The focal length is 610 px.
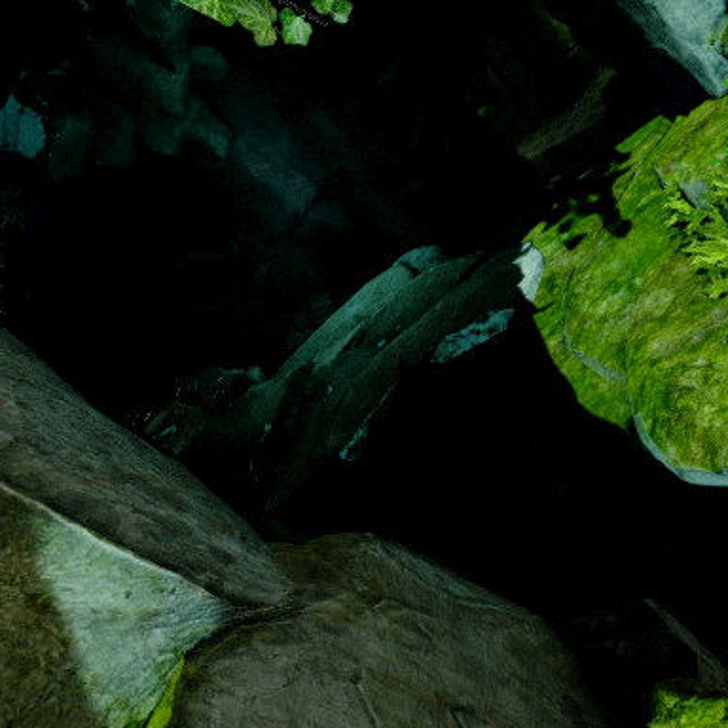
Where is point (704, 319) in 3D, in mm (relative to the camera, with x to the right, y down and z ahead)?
(2850, -364, 4847)

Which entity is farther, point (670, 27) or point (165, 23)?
point (165, 23)

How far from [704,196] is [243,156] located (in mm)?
19072

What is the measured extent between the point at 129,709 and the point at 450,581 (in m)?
1.75

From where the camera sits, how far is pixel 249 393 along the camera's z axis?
1553 cm

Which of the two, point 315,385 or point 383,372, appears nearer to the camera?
point 383,372

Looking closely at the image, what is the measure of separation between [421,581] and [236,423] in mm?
12529

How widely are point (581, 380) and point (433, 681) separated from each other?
4.59 metres

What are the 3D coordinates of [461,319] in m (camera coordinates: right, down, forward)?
(1.57, -0.67, 9.43)

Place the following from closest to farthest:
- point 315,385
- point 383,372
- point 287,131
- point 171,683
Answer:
point 171,683 → point 383,372 → point 315,385 → point 287,131

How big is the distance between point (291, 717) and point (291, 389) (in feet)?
39.9

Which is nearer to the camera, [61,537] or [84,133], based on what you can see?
[61,537]

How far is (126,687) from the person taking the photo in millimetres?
1747

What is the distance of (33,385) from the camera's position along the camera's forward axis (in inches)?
101

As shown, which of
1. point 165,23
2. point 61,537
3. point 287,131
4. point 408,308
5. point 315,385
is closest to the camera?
point 61,537

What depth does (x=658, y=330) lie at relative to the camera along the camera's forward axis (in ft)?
17.0

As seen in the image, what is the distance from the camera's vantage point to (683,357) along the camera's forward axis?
4687 millimetres

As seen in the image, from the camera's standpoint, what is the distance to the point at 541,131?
1340 inches

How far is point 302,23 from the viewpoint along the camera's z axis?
6.17 ft

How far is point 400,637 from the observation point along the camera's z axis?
232 cm

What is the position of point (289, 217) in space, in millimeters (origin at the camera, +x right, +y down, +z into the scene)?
(-2776, -5629, 24173)

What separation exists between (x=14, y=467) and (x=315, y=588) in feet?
3.75

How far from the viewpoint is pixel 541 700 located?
2520mm
